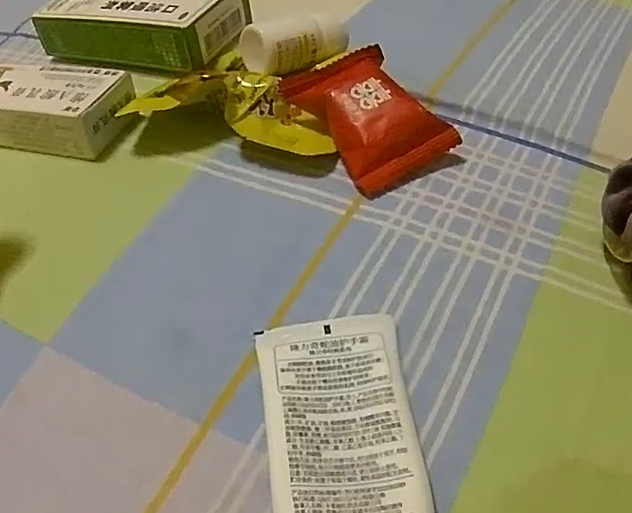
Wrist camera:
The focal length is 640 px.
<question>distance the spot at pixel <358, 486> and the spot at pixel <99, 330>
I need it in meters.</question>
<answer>0.117 m</answer>
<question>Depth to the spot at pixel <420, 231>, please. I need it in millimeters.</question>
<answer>239 mm</answer>
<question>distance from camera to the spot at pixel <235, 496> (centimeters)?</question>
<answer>17.4 cm</answer>
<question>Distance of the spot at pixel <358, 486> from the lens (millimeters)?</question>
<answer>143 mm</answer>
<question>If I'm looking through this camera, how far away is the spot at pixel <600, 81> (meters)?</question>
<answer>0.305 m</answer>
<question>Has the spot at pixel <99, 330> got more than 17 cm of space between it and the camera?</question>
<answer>Yes</answer>
